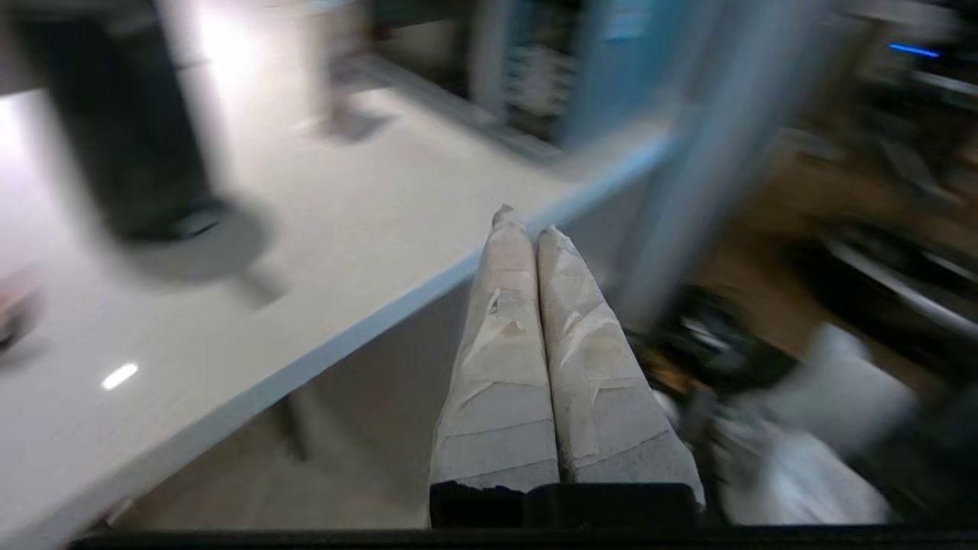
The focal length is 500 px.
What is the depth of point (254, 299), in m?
0.46
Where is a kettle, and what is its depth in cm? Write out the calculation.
Position in the image: (126, 123)
Edges: (65, 129), (181, 93)
Size in the image = sqrt((181 - 65)**2 + (129 - 93)**2) = 121 px
Real size ~ 10.2 cm
Distance = focal length * real size / size in the image = 500 * 10.2 / 121 = 42.1 cm
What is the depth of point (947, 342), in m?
1.49
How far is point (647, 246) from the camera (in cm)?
99.0
